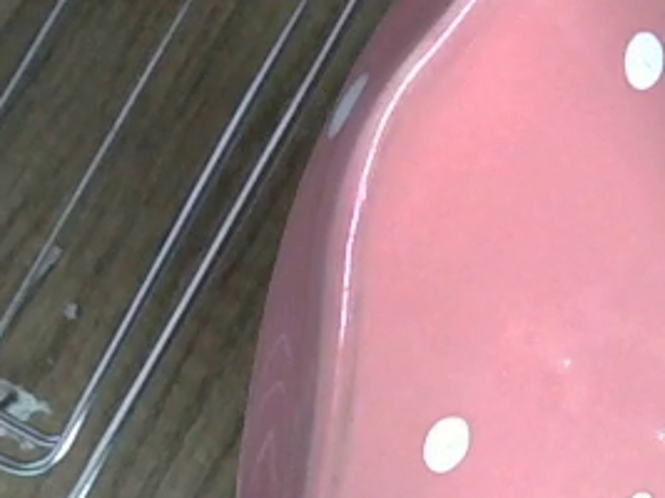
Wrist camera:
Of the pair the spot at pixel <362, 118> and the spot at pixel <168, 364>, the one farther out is the spot at pixel <168, 364>.
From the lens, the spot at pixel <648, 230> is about 0.126 m away.
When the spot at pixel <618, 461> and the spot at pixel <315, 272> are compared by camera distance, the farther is the spot at pixel <618, 461>.
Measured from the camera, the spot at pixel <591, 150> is 0.117 m away.
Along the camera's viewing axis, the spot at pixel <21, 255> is 0.273 m out.
